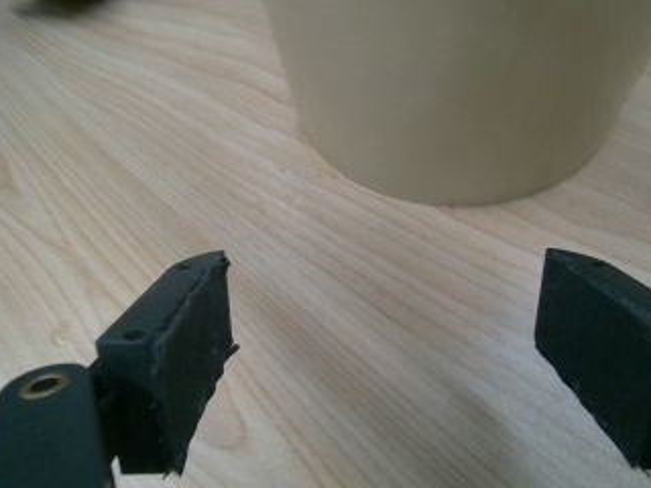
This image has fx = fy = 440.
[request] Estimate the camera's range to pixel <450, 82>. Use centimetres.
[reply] Approximately 12.0cm.
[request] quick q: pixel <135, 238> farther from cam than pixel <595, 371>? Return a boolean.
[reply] True
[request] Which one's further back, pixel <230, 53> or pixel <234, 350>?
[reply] Pixel <230, 53>, I'd say.
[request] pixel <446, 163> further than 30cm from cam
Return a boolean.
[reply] False
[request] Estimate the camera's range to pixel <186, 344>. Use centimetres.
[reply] Approximately 7.5cm.
